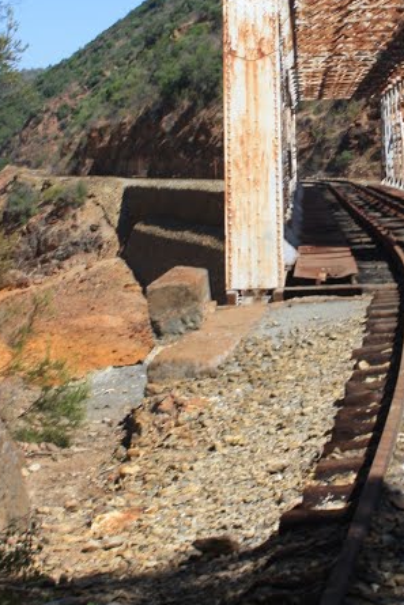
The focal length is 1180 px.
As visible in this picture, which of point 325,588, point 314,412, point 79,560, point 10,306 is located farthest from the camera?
point 10,306

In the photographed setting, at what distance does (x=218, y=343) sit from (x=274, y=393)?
62.7 inches

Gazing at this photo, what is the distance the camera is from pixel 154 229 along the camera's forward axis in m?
30.5

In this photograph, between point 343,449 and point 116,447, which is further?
point 116,447

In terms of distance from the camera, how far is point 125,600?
217 inches

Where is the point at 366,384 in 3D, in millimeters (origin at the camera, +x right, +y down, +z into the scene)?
(1157, 572, 8327)

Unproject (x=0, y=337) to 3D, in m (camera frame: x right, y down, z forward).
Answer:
(-1.82, 0.31, 10.98)

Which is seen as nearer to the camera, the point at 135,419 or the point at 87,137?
the point at 135,419

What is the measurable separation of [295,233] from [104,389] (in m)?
10.1

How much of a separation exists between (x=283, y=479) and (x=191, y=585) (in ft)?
4.26

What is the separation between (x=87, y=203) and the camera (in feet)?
114

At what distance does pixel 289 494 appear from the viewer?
637cm

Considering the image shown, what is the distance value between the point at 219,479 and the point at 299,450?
51cm

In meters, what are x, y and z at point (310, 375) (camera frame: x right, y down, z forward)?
(0.83, 0.55, 9.00)

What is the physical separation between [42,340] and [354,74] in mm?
28898

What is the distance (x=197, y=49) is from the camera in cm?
5805

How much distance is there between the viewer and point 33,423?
8871 millimetres

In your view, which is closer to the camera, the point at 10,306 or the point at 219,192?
the point at 10,306

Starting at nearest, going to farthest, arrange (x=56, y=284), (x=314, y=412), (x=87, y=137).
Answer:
1. (x=314, y=412)
2. (x=56, y=284)
3. (x=87, y=137)

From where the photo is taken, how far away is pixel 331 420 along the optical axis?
7.64m

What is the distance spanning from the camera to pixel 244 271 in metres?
13.1

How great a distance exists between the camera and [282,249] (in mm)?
13092

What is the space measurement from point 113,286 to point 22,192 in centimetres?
1022
